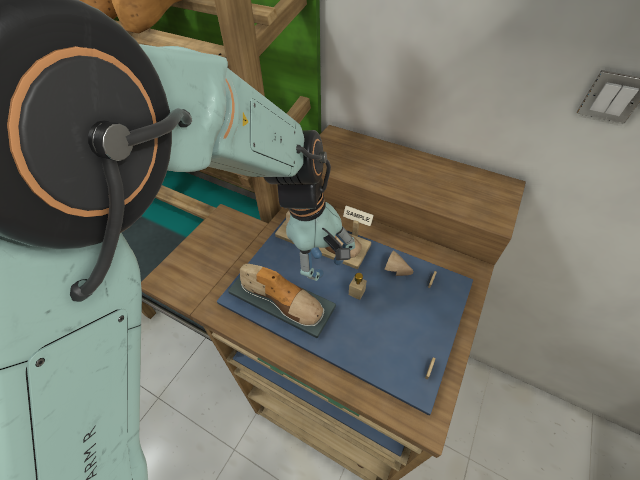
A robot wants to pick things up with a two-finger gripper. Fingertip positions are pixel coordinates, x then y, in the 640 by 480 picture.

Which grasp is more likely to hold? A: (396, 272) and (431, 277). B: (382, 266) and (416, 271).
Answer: B

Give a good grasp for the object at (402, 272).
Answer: [[385, 279], [406, 256]]

